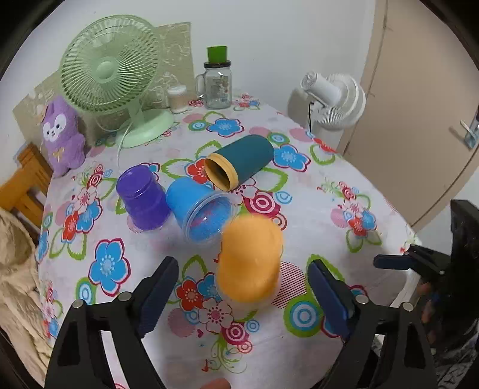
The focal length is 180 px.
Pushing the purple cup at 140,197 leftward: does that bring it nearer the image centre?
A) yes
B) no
B)
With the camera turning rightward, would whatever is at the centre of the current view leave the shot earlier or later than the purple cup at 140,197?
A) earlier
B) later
B)
